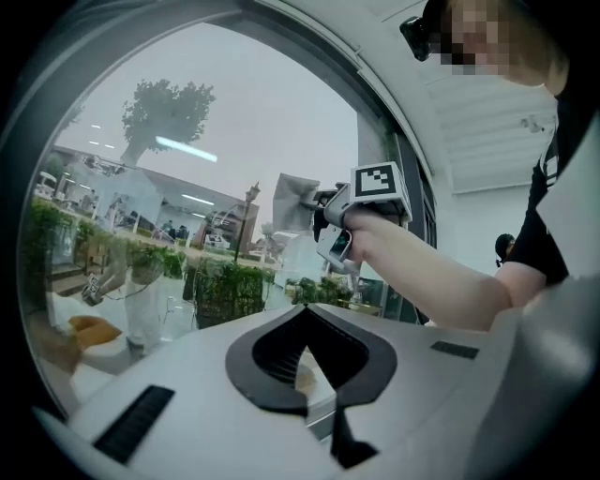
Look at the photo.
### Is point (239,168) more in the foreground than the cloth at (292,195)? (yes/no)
no

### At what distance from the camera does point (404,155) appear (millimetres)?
around 975mm

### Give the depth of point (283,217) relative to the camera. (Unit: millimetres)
around 297mm

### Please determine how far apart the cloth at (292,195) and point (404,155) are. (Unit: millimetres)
around 1296mm

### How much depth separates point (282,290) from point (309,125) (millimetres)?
around 128mm

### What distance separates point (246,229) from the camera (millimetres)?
around 540mm

